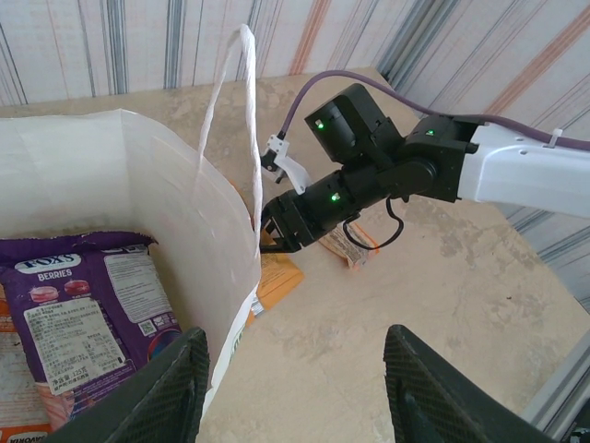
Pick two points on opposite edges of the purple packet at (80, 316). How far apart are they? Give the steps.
Real size ≈ 11.2 cm
Edges: (20, 337), (163, 289)
Size in the image = √((163 - 20)² + (337 - 289)²) = 151 px
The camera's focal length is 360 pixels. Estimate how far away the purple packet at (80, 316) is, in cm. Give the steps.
Distance from the camera = focal length · real size / size in the image = 360 · 11.2 / 151 = 26.7 cm
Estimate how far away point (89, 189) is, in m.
0.278
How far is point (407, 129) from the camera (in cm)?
77.5
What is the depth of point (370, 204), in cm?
40.4
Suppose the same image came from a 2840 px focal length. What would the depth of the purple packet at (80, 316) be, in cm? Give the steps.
Distance from the camera = focal length · real size / size in the image = 2840 · 11.2 / 151 = 210.6 cm
